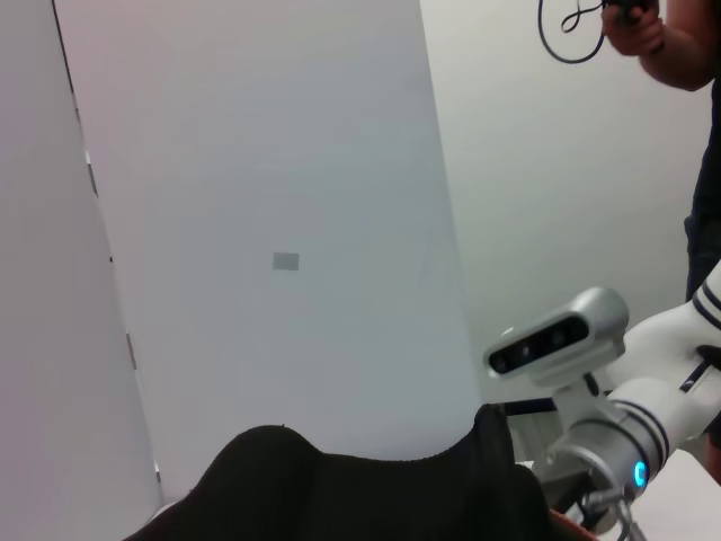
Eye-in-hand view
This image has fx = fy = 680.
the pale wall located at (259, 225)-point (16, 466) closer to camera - point (16, 466)
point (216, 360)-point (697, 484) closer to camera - point (697, 484)
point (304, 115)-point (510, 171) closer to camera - point (304, 115)
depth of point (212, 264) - 82 centimetres
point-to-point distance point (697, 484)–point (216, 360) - 55 centimetres
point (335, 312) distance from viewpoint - 82 centimetres
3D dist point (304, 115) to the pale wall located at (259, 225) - 14 centimetres
